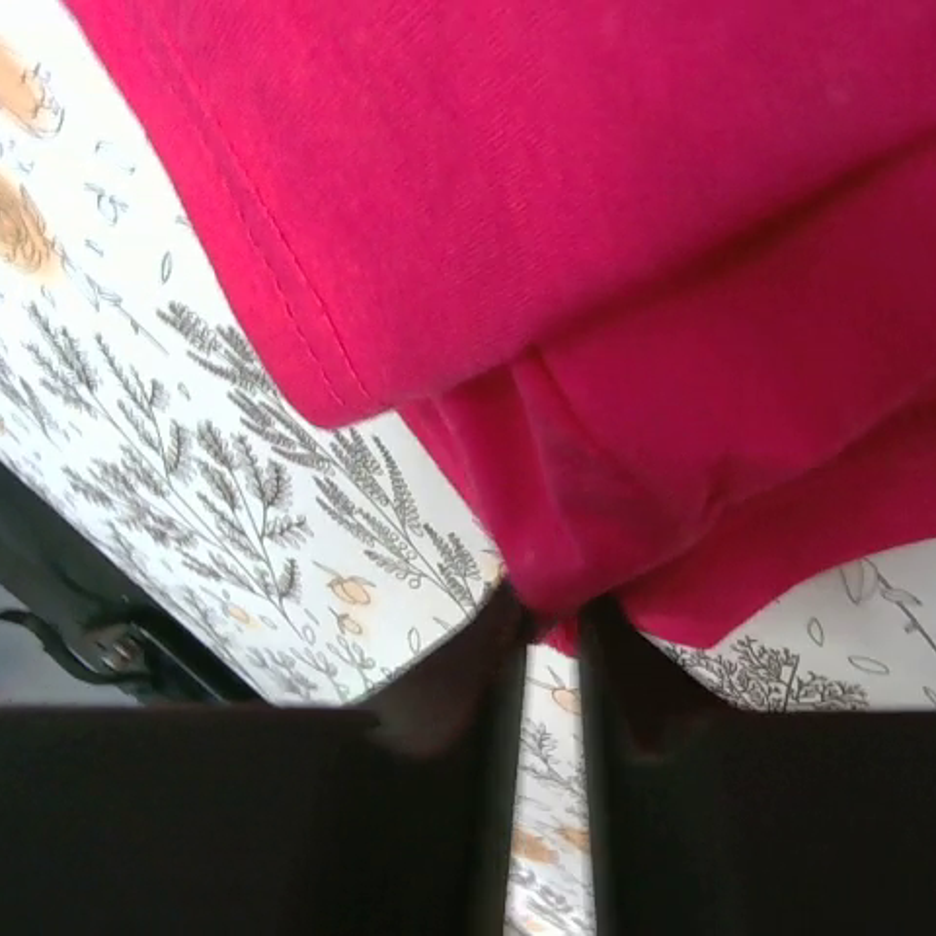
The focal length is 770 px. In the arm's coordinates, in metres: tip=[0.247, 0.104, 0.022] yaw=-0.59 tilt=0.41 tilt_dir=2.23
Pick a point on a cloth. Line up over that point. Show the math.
Cloth: pixel (734, 297)
Going straight down, the gripper lands at: (573, 535)
Gap right in the picture ≈ 0.028 m
Gap up in the picture ≈ 0.074 m
Picture right, in the arm's axes = (cos(yaw), sin(yaw)) = (cos(-0.59), sin(-0.59)) = (0.831, -0.556)
Picture up, in the arm's axes = (-sin(yaw), cos(yaw)) = (0.556, 0.831)
Move = gap right × picture right + gap up × picture up = 0.028 × (0.831, -0.556) + 0.074 × (0.556, 0.831) = (0.064, 0.046) m
Target = tip + move = (0.247, 0.104) + (0.064, 0.046) = (0.311, 0.150) m
Distance to move = √(0.064² + 0.046²) = 0.079 m
Already lined up (within 0.02 m)? 0.079 ≥ 0.02, so no
